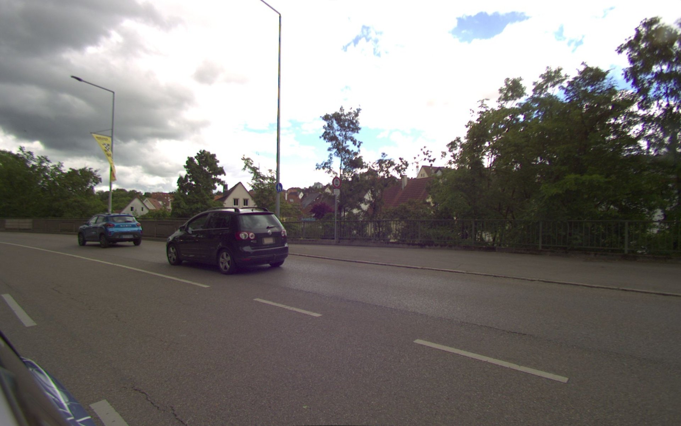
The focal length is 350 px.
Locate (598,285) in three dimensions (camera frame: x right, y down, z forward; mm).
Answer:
(4895, 1331, 6584)

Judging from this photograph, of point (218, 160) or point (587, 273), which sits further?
point (218, 160)

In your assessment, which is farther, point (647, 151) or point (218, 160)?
point (218, 160)

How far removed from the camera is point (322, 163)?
22.2 m

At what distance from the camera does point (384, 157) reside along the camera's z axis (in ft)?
68.4

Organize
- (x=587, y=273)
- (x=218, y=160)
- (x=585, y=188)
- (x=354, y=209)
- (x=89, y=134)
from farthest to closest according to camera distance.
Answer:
(x=218, y=160) → (x=89, y=134) → (x=354, y=209) → (x=585, y=188) → (x=587, y=273)

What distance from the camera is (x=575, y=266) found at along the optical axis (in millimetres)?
9405

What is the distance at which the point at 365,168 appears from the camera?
68.4 ft

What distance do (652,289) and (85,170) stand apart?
48.6m

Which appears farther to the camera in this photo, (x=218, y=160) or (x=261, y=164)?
(x=218, y=160)

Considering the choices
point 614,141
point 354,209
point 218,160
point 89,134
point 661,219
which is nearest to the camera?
point 661,219

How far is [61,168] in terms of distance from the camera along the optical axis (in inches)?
1641

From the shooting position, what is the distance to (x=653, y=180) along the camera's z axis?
37.7 ft

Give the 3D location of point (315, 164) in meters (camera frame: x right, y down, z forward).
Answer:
(-1.25, -2.85, 22.15)

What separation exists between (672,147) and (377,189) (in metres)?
12.2

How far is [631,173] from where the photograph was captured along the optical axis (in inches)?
445

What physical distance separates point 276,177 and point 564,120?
64.5 ft

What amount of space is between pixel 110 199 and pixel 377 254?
2274 centimetres

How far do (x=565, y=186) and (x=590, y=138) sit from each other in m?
1.96

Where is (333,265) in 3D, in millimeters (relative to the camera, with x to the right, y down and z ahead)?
(-42, 1412, 9699)

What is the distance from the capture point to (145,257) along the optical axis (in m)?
12.1

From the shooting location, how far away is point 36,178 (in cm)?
3818

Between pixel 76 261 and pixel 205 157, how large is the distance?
67.0ft
